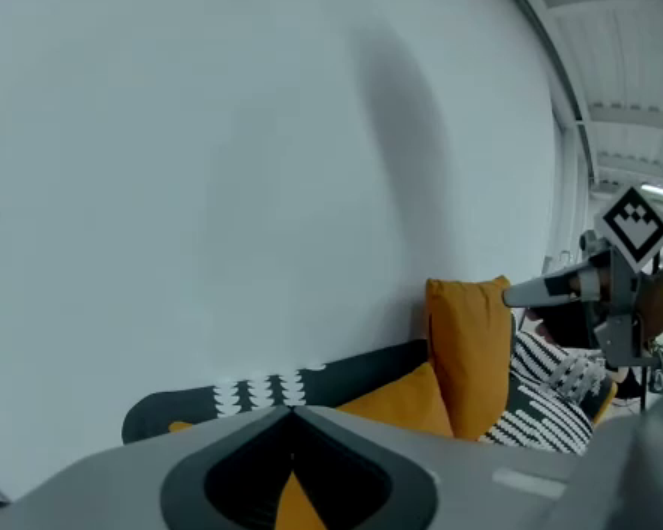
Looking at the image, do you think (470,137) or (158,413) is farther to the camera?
(470,137)

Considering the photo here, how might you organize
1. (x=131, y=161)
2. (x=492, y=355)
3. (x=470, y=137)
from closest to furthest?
(x=131, y=161) < (x=492, y=355) < (x=470, y=137)

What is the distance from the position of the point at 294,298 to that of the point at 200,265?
18.3cm

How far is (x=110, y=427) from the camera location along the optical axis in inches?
9.76

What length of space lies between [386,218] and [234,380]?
18.57 inches

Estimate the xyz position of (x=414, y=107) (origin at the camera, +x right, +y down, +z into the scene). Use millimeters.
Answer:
(206, -383, 501)

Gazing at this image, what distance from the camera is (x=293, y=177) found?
0.39 m

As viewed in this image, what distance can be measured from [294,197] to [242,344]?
0.29 metres

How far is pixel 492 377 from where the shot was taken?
1.690 ft

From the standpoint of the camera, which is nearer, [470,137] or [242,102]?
[242,102]

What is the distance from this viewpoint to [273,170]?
36.7 centimetres

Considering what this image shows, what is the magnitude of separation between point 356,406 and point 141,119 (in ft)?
1.99

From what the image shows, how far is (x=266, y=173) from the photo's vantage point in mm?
362

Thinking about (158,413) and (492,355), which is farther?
(492,355)

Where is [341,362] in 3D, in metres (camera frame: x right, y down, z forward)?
(0.027, 0.229, 0.503)

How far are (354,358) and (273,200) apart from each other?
0.40 metres

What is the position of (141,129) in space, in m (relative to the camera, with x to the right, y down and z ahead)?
(-0.271, -0.218, 0.251)

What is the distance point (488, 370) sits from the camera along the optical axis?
0.51 meters

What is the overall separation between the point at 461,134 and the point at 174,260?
2.583 ft

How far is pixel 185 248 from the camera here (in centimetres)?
31.2

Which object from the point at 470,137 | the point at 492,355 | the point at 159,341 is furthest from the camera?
the point at 470,137

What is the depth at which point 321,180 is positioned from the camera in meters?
0.41

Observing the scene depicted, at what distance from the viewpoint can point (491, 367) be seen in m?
0.51
